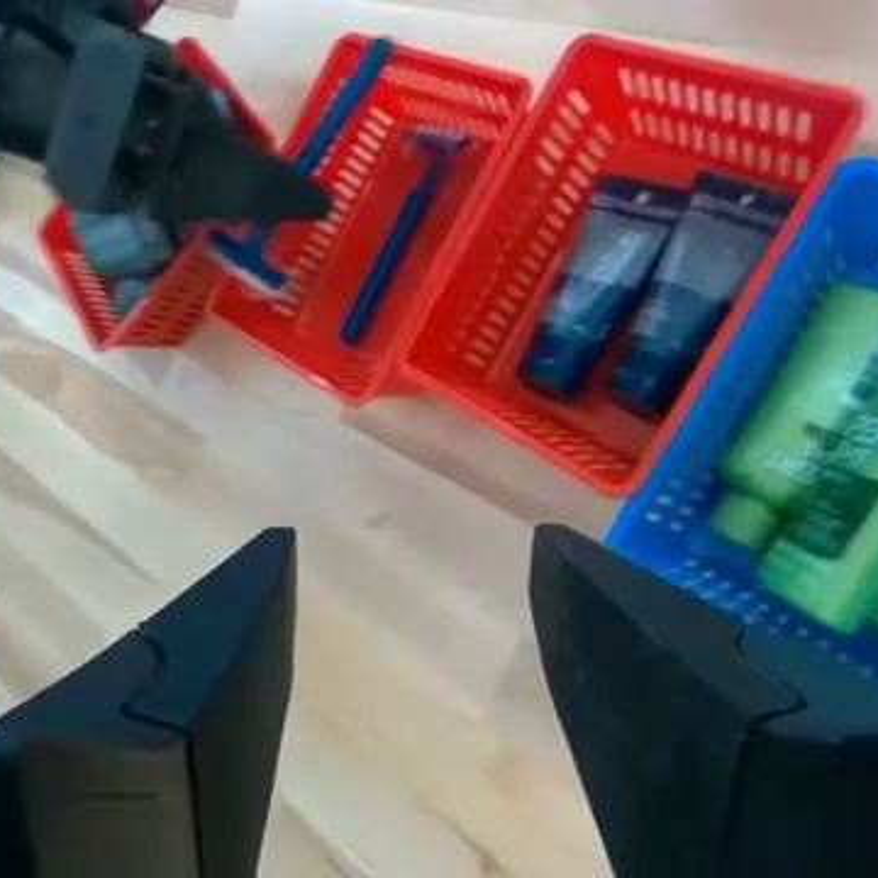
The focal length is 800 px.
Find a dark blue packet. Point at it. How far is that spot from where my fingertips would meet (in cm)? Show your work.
Where the fingertips would meet: pixel (430, 570), depth ~ 10.9 cm
Dark blue packet: pixel (637, 208), depth ~ 33.3 cm
Ahead = object depth - fingertip depth = 33.3 - 10.9 = 22.4 cm
Right of the fingertips ~ 10.9 cm
Down from the fingertips ~ -11.4 cm
Total distance = sqrt(ahead**2 + right**2 + down**2) = sqrt(22.4**2 + 10.9**2 + (-11.4)**2) = 27.4 cm
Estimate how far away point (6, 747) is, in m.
0.035
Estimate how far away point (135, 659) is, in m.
0.069
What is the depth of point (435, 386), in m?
0.317
